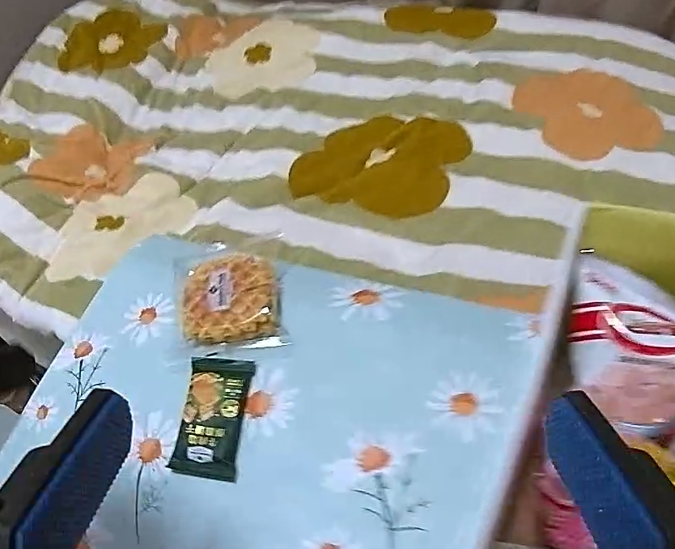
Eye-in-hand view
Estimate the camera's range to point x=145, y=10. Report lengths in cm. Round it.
Approx. 117 centimetres.

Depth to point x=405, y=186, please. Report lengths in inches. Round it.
Approx. 28 inches.

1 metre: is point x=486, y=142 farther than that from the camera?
Nope.

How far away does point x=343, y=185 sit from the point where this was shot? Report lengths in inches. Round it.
Approx. 29 inches.

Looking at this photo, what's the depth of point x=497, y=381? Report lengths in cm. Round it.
Approx. 34 centimetres.

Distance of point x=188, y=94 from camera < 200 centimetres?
Yep.

